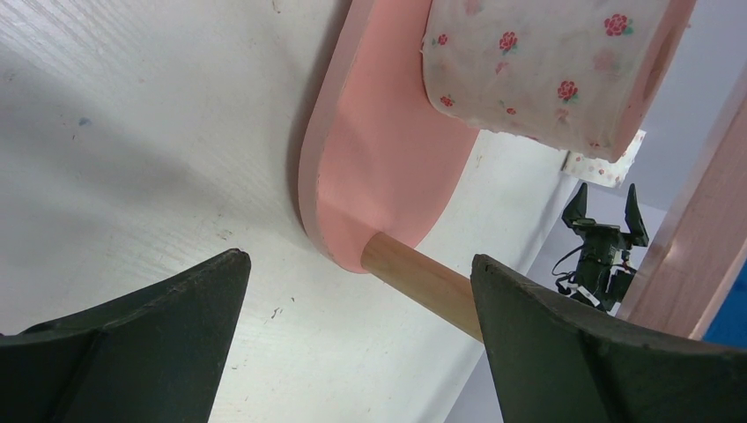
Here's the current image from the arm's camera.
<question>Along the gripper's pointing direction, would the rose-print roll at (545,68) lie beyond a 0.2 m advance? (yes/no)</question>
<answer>No</answer>
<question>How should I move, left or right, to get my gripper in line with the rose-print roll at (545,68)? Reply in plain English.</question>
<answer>From the hand's current position, the rose-print roll at (545,68) is to the right.</answer>
